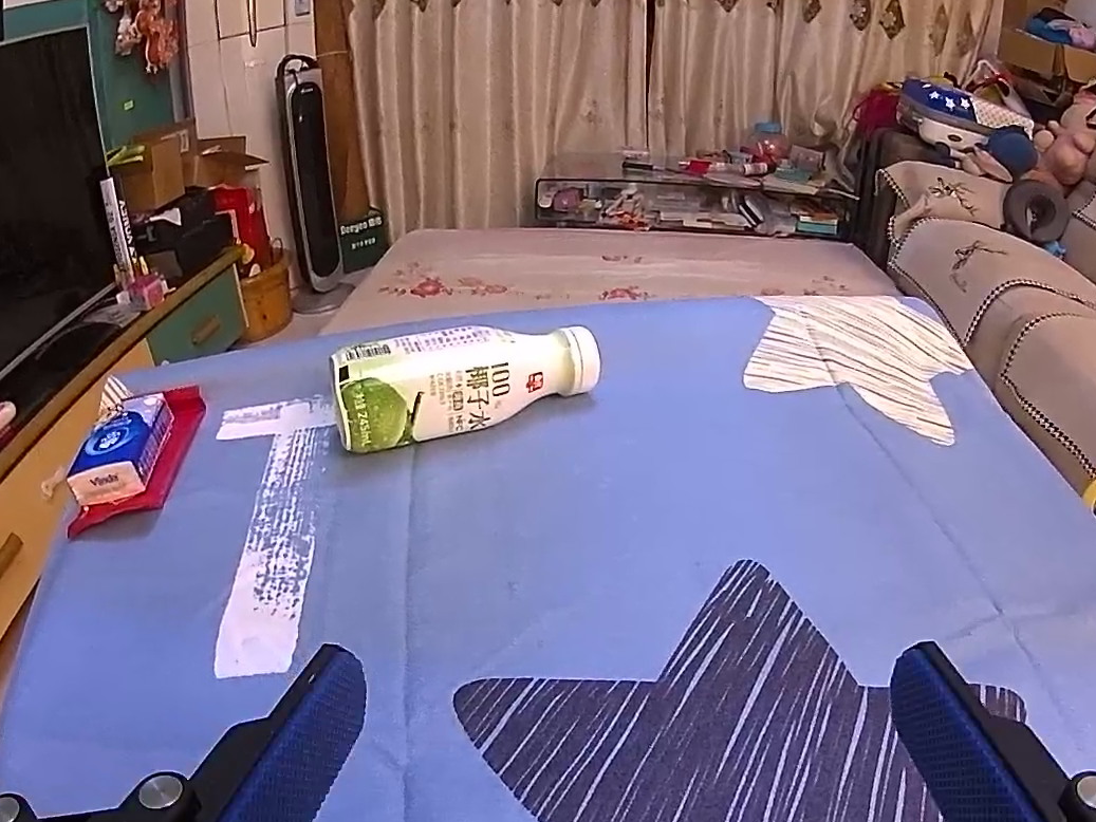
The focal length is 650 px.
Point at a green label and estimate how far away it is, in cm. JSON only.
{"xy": [457, 400], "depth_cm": 33.9}
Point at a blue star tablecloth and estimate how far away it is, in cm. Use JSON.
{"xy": [582, 521], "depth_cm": 31.1}
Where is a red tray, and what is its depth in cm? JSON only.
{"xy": [171, 456], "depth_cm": 33.1}
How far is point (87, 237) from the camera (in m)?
1.323
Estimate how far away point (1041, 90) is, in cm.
184.2
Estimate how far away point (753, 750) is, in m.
0.218
